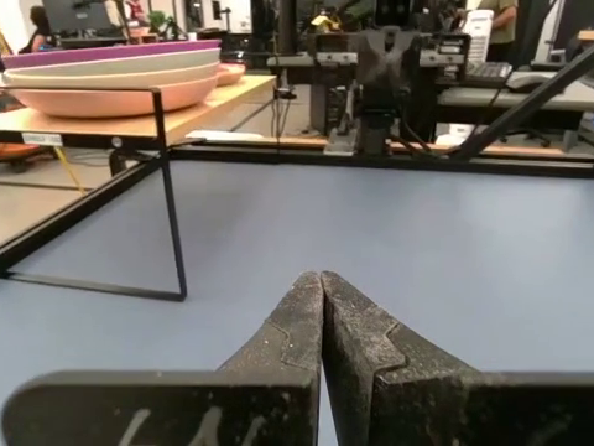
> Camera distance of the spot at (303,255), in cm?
42.1 cm or so.
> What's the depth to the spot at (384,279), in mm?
380 mm.
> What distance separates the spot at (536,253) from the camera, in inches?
Estimated at 16.6 in.
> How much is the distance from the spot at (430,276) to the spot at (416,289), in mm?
I'd say 28 mm.
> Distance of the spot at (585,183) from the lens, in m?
The depth is 0.604 m.
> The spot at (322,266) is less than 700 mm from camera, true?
Yes.
